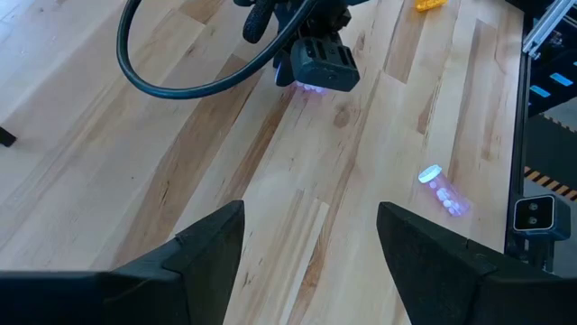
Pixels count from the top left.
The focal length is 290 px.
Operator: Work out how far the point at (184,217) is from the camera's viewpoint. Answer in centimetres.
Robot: Approximately 27.3 cm.
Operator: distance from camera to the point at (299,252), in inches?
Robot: Approximately 11.4 in.
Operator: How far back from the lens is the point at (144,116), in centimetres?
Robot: Approximately 29.4 cm.
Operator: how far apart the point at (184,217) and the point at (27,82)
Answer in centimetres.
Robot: Approximately 19.8 cm.
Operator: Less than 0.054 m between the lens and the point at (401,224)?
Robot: No.
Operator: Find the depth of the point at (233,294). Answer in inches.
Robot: Approximately 10.3 in.
